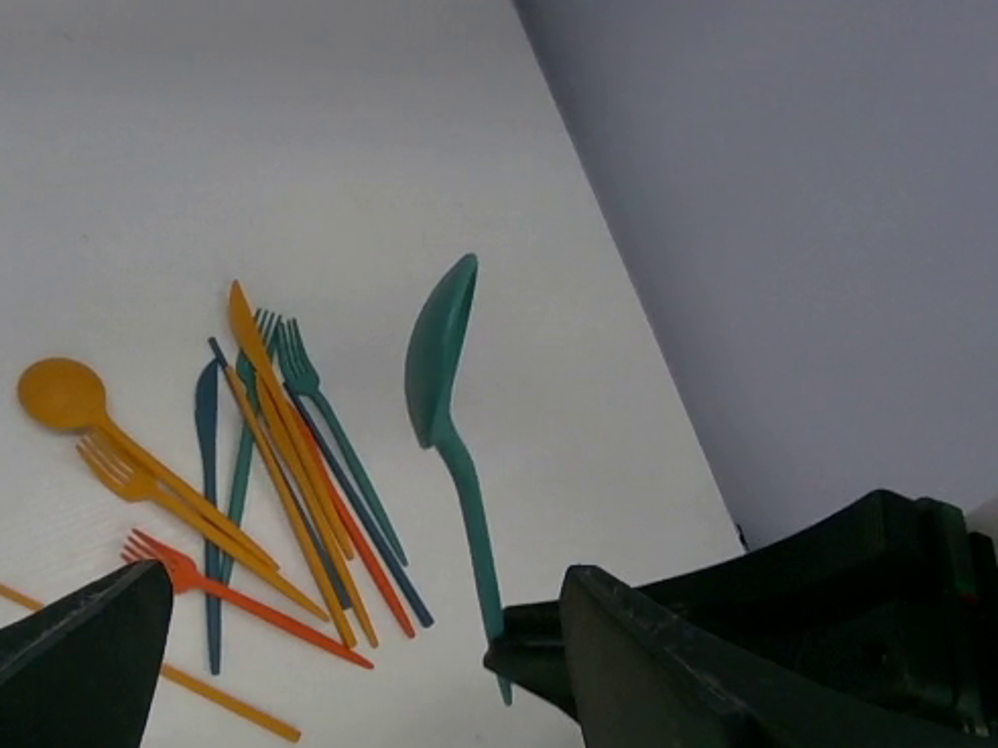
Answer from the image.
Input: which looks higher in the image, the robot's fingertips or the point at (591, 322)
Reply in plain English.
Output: In the image, the point at (591, 322) appears higher than the robot's fingertips.
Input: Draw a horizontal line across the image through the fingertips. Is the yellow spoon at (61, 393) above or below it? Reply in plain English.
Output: The yellow spoon at (61, 393) appears above the fingertips in the image.
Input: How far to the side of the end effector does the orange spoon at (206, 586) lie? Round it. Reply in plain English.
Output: From here, 10 cm to the left.
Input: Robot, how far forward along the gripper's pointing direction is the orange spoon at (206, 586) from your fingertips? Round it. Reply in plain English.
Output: Estimated 16 cm.
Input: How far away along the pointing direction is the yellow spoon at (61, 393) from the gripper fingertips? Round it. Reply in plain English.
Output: Approx. 22 cm.
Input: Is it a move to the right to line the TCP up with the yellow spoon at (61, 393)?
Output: no
